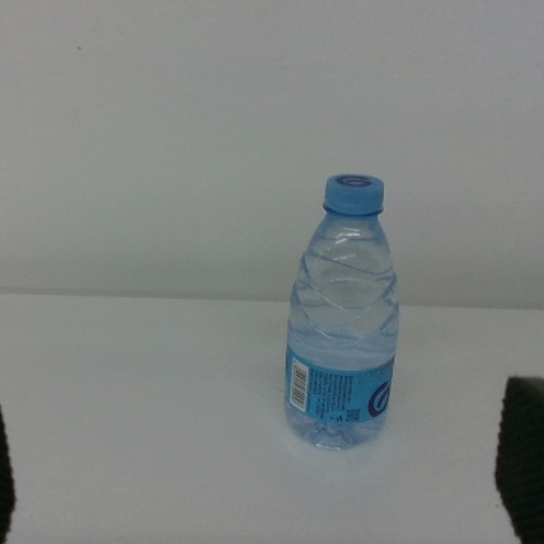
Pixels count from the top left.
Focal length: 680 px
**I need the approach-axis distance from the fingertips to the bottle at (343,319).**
23.9 cm more.

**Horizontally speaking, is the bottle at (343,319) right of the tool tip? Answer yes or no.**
yes

